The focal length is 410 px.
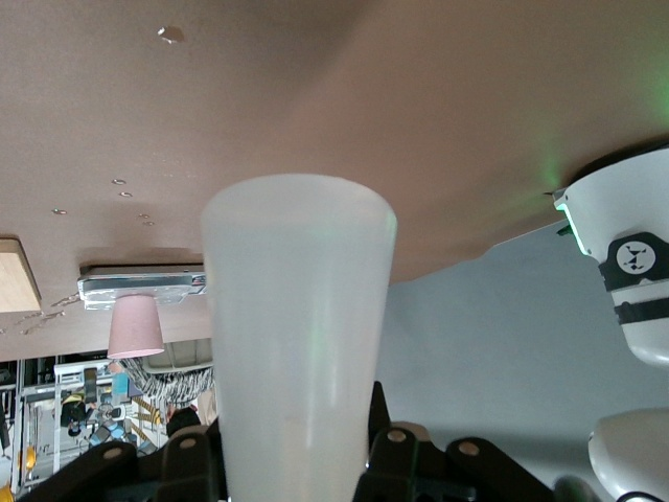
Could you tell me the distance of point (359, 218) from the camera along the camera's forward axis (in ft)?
0.366

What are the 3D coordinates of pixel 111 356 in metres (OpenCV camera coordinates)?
(-0.319, 0.146, 0.567)

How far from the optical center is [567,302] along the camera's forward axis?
52.12 inches

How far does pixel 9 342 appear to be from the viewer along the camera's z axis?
1094 millimetres

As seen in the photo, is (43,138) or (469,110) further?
(469,110)

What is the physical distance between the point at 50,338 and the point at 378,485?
4.441ft

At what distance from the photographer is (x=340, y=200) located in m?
0.110

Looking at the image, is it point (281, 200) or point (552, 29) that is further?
point (552, 29)

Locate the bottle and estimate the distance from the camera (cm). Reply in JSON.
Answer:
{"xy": [298, 335], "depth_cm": 10.8}

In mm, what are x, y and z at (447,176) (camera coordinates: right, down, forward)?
(124, -86, 454)

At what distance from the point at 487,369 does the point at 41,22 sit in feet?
5.469

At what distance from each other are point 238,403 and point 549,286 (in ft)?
4.808

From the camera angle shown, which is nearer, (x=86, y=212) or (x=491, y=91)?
(x=491, y=91)

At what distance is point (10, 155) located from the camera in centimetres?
28.7

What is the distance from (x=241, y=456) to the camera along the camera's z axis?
11.5cm

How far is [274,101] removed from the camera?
0.278 m

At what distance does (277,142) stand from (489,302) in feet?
4.637

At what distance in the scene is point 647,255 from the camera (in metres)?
0.441

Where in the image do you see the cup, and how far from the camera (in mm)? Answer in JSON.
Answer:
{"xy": [136, 325], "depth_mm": 575}
